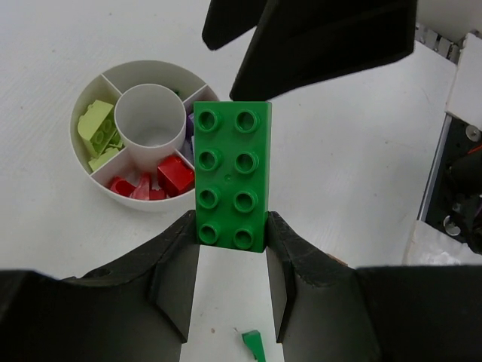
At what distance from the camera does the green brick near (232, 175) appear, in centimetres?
12.7 centimetres.
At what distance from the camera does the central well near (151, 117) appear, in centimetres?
29.7 centimetres.
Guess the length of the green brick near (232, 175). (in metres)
0.063 metres.
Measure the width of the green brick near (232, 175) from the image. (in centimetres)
3.2 centimetres.
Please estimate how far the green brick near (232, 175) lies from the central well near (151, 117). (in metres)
0.203 metres.
